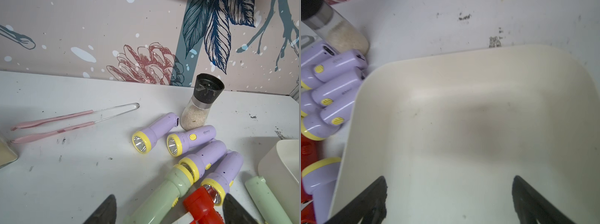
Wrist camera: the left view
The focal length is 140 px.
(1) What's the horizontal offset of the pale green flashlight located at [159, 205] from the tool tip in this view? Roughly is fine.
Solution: left: 13 millimetres
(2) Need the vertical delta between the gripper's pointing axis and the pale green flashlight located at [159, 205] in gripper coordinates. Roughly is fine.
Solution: down: 108 millimetres
